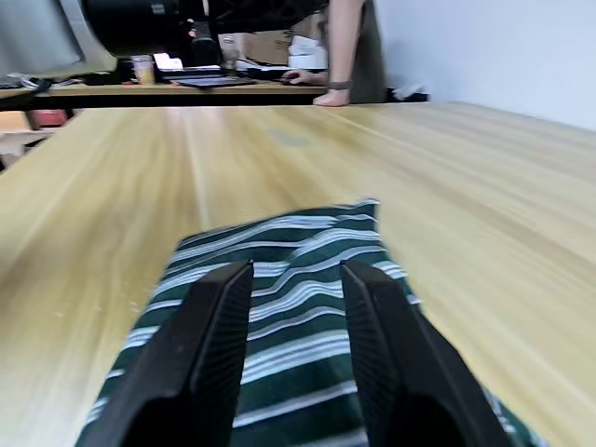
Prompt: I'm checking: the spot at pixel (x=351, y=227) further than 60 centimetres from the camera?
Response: No

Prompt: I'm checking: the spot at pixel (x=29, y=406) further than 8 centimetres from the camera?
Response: Yes

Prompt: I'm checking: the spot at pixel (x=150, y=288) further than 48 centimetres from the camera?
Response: No

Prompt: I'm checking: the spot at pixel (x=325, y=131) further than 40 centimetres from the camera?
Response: Yes

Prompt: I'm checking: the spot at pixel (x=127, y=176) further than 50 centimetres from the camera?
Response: No

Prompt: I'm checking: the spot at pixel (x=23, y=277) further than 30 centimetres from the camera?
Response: No

